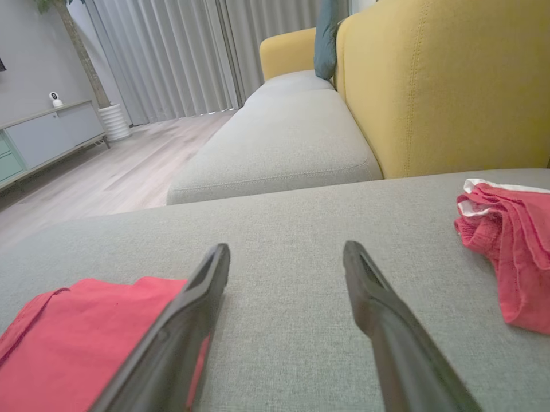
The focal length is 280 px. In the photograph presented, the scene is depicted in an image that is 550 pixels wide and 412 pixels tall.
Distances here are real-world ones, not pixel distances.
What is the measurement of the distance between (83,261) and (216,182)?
13.98 inches

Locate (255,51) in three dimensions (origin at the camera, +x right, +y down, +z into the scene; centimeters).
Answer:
(-22.4, -182.3, 346.6)

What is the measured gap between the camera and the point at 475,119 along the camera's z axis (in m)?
0.508

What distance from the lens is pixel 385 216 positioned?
363 millimetres

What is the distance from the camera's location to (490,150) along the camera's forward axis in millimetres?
531

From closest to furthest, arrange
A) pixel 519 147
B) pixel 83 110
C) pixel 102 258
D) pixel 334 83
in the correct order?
1. pixel 102 258
2. pixel 519 147
3. pixel 334 83
4. pixel 83 110

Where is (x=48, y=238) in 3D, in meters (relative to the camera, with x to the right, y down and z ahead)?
(-0.429, 0.062, 0.532)

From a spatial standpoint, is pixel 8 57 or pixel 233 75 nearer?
pixel 8 57

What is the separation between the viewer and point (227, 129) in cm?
112.3

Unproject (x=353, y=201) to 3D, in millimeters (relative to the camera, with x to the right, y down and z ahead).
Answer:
(117, -7, 420)

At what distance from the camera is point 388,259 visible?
291 millimetres

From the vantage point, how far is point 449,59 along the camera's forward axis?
475 millimetres

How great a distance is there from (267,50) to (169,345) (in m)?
2.995

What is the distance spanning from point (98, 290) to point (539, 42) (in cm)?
72.7

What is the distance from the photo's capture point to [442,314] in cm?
22.6

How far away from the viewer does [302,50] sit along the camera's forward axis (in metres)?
2.601

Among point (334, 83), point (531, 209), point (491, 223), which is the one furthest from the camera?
point (334, 83)

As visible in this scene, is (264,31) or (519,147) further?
(264,31)

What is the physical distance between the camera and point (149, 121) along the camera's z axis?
13.075ft

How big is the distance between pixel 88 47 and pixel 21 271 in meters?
3.946

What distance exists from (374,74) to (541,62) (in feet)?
1.130

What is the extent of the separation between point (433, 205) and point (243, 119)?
3.166ft
